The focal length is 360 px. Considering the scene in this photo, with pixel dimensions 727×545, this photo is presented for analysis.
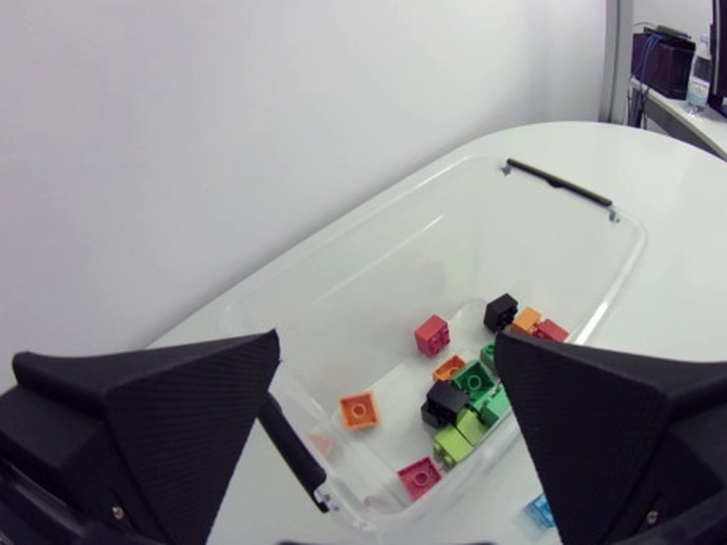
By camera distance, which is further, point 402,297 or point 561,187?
point 402,297

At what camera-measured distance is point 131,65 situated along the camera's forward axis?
0.954 feet

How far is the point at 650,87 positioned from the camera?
833 millimetres

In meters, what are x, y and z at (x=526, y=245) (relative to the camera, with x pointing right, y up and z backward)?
(0.159, 0.025, -0.321)

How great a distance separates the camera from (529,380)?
86 mm

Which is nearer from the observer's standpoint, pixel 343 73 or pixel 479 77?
pixel 343 73

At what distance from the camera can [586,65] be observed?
36.22 inches

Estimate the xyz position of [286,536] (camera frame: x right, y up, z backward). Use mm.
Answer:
(-75, -247, -260)

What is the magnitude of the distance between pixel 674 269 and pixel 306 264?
1.612 feet

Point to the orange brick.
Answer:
(357, 407)

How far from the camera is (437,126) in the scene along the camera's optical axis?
64.8 cm

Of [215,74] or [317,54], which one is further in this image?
[317,54]

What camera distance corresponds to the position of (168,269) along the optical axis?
45.1 centimetres

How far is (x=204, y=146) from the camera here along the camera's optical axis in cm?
40.8

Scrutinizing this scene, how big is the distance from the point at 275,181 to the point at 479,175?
304mm

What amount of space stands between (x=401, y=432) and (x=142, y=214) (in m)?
0.399

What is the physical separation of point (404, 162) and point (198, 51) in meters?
0.419

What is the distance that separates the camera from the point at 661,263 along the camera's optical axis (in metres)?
0.377
